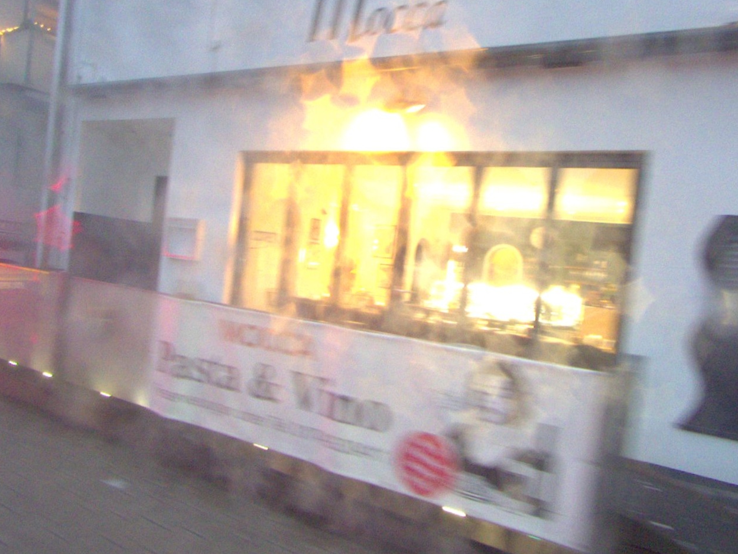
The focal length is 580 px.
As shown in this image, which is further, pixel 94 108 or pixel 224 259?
pixel 94 108

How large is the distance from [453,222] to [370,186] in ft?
11.5

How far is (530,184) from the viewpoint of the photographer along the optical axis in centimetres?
917

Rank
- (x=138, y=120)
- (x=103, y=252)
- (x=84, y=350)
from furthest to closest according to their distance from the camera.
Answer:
1. (x=103, y=252)
2. (x=138, y=120)
3. (x=84, y=350)

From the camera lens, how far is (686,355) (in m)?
4.49

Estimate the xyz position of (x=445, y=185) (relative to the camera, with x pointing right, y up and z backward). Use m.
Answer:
(1.34, 1.54, -10.29)

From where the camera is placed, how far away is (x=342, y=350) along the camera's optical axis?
329 centimetres

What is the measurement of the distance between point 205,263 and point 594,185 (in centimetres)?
553

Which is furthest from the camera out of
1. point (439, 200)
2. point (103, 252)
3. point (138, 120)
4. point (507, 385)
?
point (439, 200)

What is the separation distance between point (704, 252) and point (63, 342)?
16.5 feet

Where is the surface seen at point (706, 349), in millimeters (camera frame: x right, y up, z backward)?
(2527, -524, -4375)

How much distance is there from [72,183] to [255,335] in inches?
240

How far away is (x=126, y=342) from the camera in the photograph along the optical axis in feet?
14.2

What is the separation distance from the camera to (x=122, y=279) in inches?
354

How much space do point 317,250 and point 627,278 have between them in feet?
18.9

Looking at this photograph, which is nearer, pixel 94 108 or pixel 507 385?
pixel 507 385

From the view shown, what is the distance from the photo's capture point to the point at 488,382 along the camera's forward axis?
2.85 m

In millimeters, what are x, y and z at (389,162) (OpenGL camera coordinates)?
(196, 1107, -5887)

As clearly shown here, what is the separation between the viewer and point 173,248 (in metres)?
7.26

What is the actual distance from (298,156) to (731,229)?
164 inches

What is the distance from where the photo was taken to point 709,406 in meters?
4.35

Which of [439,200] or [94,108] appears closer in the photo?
[94,108]

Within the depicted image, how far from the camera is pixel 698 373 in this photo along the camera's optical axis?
14.4ft
